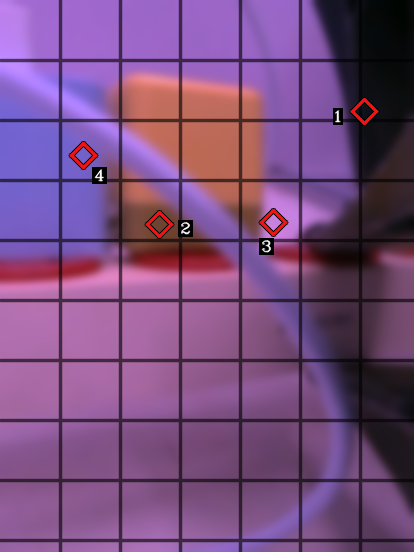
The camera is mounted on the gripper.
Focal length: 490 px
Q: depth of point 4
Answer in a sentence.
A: It's about 0.120 m away.
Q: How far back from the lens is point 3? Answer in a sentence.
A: It's roughly 0.414 m from the lens.
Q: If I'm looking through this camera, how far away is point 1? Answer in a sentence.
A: The camera is 0.199 m from point 1.
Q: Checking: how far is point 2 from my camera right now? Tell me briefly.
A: Close to 0.130 m.
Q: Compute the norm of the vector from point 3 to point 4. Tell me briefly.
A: About 0.307 m apart.
